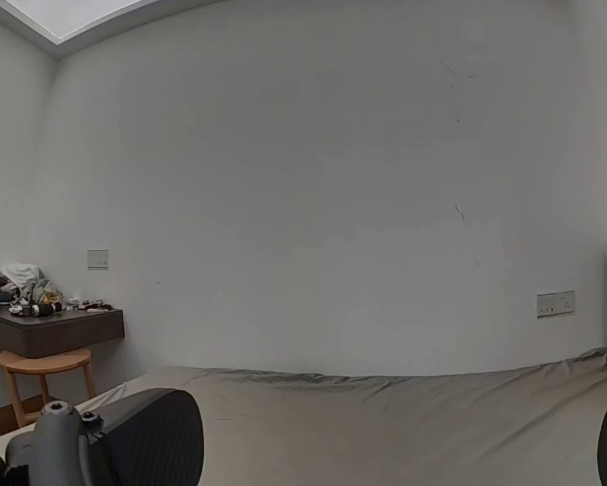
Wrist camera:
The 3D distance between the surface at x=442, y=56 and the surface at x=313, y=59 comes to 59 centimeters.
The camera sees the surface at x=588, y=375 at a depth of 91 centimeters.
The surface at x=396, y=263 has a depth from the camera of 133 centimeters.
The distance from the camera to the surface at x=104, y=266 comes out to 173 centimeters.
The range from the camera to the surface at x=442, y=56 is 131 centimeters.
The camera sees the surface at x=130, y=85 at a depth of 176 centimeters.
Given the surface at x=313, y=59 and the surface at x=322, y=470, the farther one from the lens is the surface at x=313, y=59.
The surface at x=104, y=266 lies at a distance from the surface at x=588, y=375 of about 225 centimeters.
